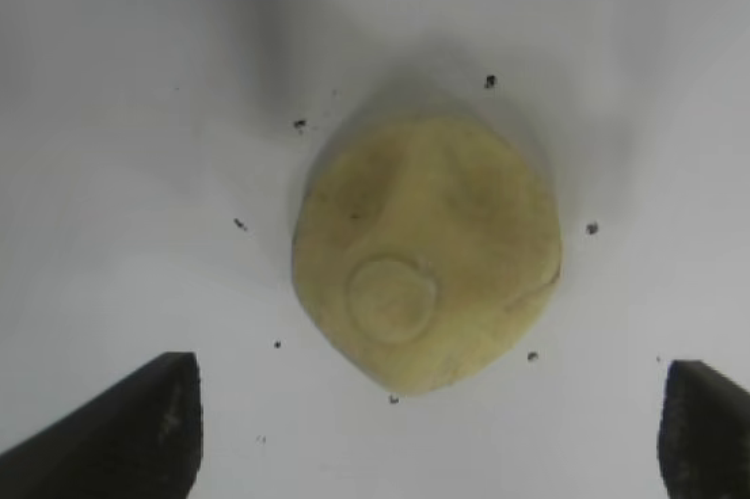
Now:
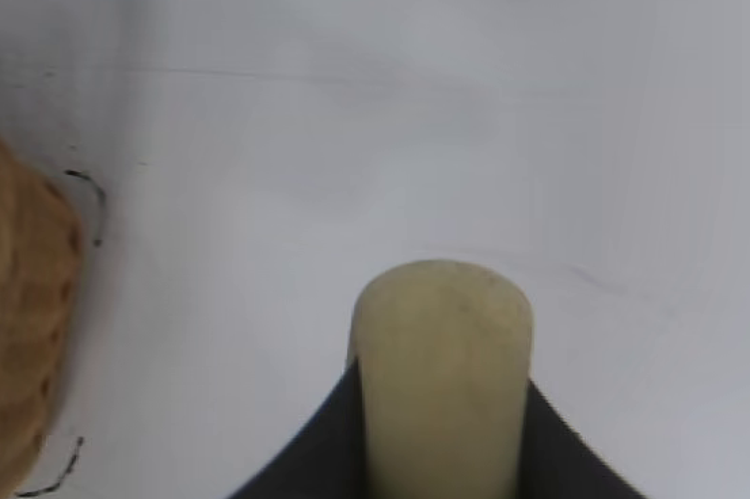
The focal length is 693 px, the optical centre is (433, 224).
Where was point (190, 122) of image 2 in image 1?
out of view
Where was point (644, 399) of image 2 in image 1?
out of view
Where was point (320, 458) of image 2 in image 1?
on the gripper
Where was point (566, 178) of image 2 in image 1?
out of view
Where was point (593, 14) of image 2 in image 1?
out of view
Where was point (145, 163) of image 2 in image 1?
out of view
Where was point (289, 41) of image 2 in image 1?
out of view
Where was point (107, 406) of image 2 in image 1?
out of view
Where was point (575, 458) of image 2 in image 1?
on the gripper
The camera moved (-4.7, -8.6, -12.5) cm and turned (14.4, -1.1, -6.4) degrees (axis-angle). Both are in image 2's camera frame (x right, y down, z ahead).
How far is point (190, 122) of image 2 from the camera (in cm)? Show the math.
Match in image 1: out of view, so can't triangulate
Estimated depth ≈ 32.0 cm
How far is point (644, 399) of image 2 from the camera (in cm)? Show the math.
Match in image 1: out of view, so can't triangulate
Estimated depth ≈ 29.7 cm
